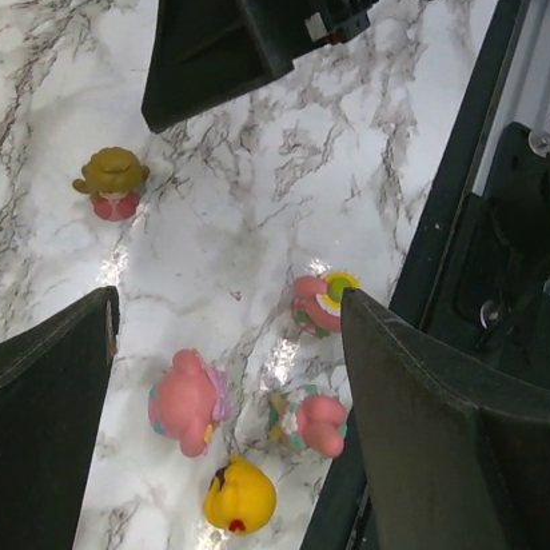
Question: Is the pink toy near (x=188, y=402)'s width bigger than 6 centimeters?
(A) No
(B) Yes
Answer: A

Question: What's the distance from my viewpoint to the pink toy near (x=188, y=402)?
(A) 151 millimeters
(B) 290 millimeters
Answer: B

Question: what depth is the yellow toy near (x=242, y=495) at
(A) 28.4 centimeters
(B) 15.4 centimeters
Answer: A

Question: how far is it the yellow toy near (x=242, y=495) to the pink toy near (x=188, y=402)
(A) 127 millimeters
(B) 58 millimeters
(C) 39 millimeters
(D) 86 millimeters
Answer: B

